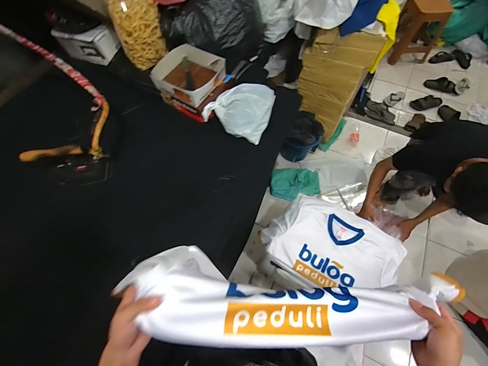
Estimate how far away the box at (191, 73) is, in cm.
88.8
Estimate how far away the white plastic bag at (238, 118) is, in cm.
84.8
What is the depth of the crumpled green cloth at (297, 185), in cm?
165.4
